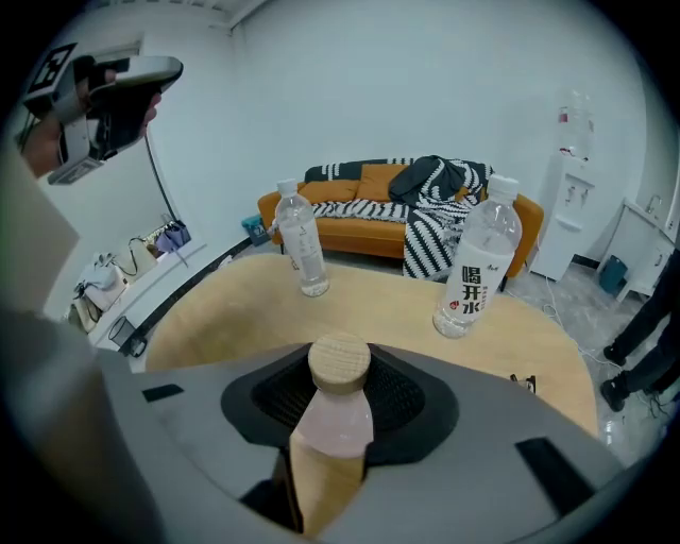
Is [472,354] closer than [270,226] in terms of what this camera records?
Yes

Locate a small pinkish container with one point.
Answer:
(338, 415)

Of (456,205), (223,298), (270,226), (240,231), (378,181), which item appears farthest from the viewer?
(240,231)

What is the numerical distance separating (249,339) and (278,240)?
106.6 centimetres

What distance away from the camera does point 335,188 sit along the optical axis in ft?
3.84

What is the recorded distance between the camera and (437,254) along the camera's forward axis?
73.1 cm

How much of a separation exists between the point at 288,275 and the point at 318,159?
1.41m

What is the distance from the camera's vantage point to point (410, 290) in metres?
0.32

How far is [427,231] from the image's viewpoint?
28.15 inches

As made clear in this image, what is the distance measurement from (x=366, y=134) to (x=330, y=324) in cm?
143.0

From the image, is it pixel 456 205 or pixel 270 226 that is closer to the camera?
pixel 456 205

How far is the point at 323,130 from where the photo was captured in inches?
45.76

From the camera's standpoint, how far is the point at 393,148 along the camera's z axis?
104.7cm

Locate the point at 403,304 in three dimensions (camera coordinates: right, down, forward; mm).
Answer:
(126, 70, 297)

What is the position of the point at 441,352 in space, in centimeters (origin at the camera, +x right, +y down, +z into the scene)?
(16.1, 13.1, 21.1)

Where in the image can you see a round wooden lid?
(341, 363)

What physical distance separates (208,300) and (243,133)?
1950mm

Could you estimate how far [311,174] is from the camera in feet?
4.62

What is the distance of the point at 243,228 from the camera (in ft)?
5.45
